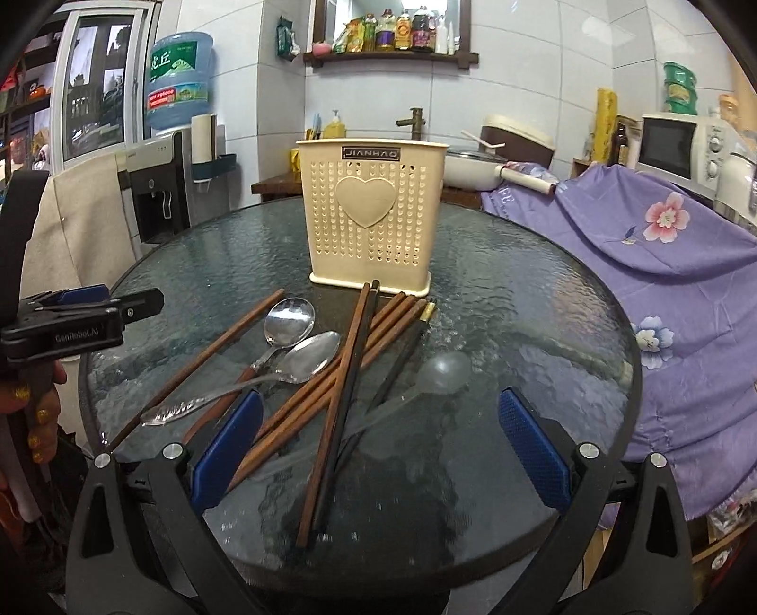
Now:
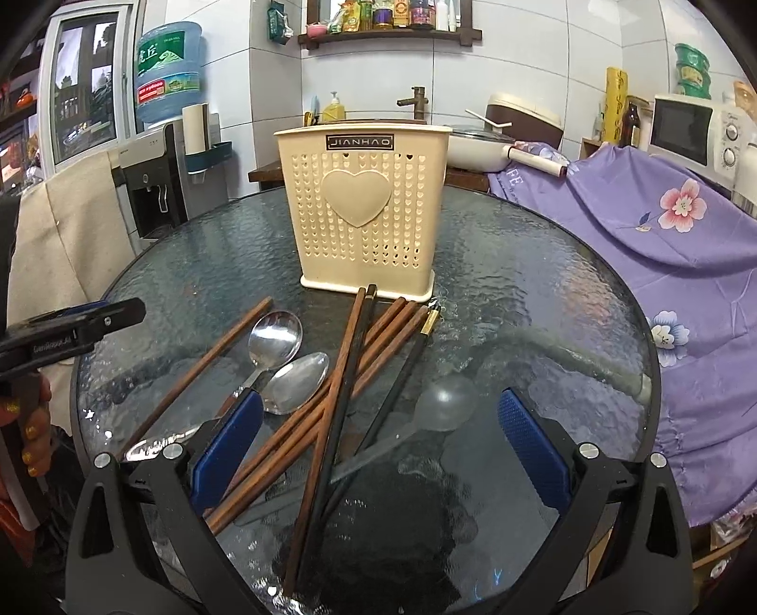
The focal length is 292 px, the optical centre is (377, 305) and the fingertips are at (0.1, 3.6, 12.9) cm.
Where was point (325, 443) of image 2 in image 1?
[338, 403]
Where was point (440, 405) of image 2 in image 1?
[439, 373]
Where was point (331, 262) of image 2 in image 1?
[340, 259]
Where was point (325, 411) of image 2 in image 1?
[337, 380]
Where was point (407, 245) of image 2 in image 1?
[408, 245]
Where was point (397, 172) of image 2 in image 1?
[402, 180]
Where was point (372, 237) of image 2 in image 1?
[377, 237]
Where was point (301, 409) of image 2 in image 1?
[314, 379]
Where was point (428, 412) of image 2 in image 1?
[429, 379]
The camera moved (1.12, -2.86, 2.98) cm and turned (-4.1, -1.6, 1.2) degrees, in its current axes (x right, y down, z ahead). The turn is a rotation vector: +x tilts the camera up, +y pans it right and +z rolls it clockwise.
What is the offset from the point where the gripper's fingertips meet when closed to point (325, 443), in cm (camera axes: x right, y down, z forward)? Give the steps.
In image 1: (338, 403)
Lens distortion: too large to triangulate
Depth by eye ≈ 15.0 cm
Right of the camera ≈ -3.0 cm
Down from the camera ≈ 7.8 cm
From the fingertips = (right, down, depth) − fingertips = (-3.0, 7.8, 15.0) − (0.1, 3.6, 12.9) = (-3.1, 4.2, 2.1) cm
Would closing now pinch that exact spot? no
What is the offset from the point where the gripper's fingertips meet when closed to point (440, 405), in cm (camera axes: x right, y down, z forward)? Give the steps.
In image 1: (439, 373)
Lens distortion: small
Without the rotation = (439, 373) rotated by (4.1, 1.6, -1.2) degrees = (448, 350)
Disparity in y = 350 − 405 = -55 px
Pixels from centre = 350 − 305 = 45 px
Depth = (focal length × move down − pixels from centre × move ahead) ÷ disparity = (292 × (-2.86) − 45 × 2.98) ÷ (-55) = (-835.12 − 134.1) ÷ (-55) = -969.22 ÷ (-55) = 17.6 cm
Right of the camera ≈ 4.0 cm
Down from the camera ≈ 6.4 cm
From the fingertips = (right, down, depth) − fingertips = (4.0, 6.4, 17.6) − (0.1, 3.6, 12.9) = (3.9, 2.8, 4.7) cm
Would closing now pinch that exact spot? no
